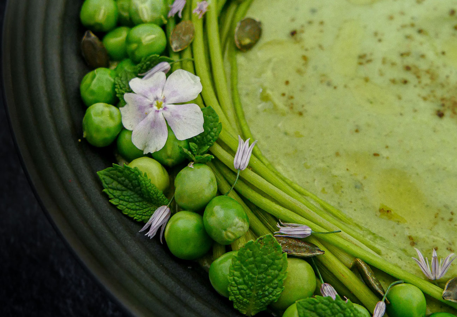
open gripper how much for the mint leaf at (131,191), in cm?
Approximately 1.0 centimeters.
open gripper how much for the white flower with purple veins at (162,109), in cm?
Approximately 1.9 centimeters.
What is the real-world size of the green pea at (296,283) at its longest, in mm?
Probably 11 millimeters.
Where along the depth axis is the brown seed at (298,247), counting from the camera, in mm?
I'd estimate 130 millimeters.
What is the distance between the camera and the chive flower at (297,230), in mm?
Depth: 131 millimeters.
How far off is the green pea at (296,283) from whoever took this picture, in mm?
It's about 127 millimeters away.
